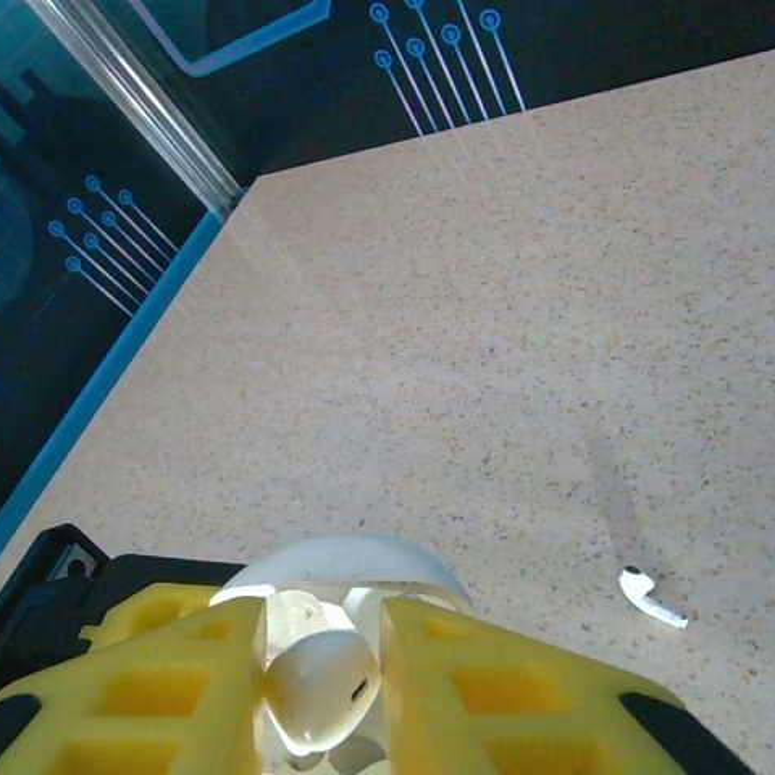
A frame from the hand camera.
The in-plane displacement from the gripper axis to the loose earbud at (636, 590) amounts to 5 inches to the right and 5 inches down.
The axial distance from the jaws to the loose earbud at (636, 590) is 6 inches.
